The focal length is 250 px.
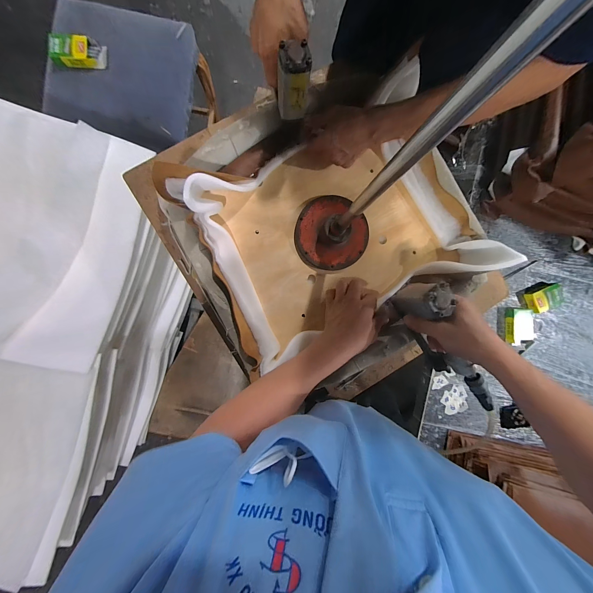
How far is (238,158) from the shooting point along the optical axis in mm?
503

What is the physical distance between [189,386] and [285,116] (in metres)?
1.295

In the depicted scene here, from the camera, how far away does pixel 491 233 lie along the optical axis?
3.023 ft

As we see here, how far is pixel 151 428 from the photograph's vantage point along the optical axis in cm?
125.7

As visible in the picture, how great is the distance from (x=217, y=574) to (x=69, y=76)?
1277 millimetres

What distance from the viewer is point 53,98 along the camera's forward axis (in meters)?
0.807

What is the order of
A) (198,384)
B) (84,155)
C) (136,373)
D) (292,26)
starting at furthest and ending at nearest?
(198,384), (136,373), (84,155), (292,26)

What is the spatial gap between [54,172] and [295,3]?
0.640 metres

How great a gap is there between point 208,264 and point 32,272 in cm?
51.4

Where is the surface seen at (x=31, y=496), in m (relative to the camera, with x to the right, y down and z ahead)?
(-0.661, 0.500, 0.633)

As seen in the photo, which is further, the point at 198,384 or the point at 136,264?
the point at 198,384

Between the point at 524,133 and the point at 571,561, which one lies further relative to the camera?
the point at 524,133

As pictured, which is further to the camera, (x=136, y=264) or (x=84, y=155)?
(x=136, y=264)

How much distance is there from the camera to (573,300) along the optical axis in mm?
930

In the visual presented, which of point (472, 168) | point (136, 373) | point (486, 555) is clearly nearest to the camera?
point (486, 555)

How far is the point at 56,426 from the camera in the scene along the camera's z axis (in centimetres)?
62.9

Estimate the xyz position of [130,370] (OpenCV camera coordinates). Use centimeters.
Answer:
(-64.0, 28.6, 97.4)

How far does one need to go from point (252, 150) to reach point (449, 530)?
1.942 ft

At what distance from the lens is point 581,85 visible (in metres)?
0.619

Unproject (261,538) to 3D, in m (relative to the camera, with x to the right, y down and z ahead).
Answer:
(-0.024, 0.163, 0.171)

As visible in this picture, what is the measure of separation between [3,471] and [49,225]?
61.9 centimetres

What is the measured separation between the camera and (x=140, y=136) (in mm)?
822

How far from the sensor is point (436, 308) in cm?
37.4
